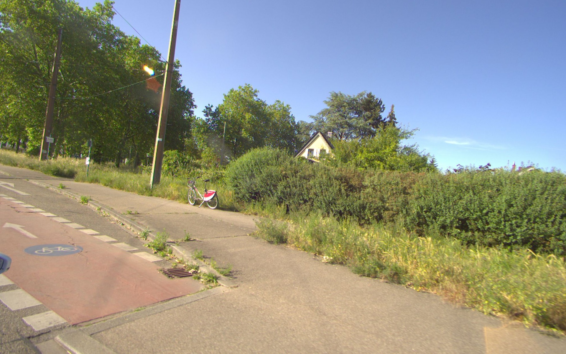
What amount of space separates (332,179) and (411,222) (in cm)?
289

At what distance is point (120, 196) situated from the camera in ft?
39.4

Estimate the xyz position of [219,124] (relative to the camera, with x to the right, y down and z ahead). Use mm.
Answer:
(-11676, -10453, 52059)

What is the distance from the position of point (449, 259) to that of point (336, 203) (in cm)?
448

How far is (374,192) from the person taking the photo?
9.13 meters

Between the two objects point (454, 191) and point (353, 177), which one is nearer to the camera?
point (454, 191)

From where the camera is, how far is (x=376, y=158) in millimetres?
13394

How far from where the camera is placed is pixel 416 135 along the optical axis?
44.3 feet

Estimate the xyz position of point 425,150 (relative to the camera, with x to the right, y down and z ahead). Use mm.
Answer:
(7401, -1712, 15253)

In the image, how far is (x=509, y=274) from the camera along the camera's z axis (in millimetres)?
4318

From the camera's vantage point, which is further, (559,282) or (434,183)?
(434,183)

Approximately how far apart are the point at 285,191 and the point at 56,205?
717cm

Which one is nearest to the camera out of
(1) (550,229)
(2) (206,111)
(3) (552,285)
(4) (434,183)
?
(3) (552,285)

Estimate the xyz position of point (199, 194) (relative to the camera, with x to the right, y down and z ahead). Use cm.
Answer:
(-319, 36, 1096)

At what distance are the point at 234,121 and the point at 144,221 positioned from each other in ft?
156

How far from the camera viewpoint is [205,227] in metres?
7.64

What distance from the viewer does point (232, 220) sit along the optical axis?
8.99m

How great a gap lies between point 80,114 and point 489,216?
33.4 meters

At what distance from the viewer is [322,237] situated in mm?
5746

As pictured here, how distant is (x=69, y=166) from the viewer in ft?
74.6

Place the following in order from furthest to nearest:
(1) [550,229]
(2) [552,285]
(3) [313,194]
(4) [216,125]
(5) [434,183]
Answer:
(4) [216,125] → (3) [313,194] → (5) [434,183] → (1) [550,229] → (2) [552,285]

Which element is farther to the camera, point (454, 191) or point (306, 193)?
point (306, 193)

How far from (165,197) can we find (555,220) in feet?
42.0
